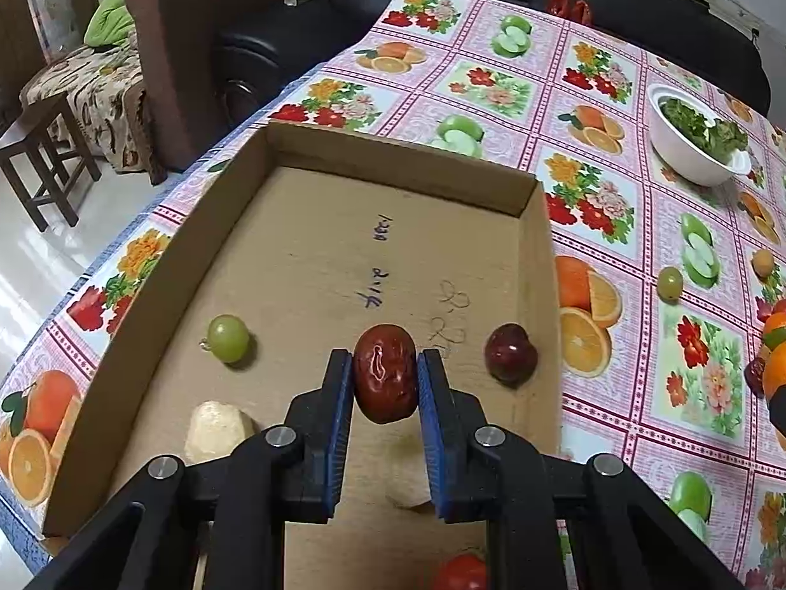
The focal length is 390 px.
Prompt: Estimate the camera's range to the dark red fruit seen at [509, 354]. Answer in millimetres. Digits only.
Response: 185

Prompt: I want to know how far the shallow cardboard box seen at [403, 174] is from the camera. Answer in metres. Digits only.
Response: 0.275

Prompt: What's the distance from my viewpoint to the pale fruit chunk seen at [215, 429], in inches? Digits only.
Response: 5.7

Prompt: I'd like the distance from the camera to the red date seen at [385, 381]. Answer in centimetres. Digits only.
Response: 11.0

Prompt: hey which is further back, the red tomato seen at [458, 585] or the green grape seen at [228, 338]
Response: green grape

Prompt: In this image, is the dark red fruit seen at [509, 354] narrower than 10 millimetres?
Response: No

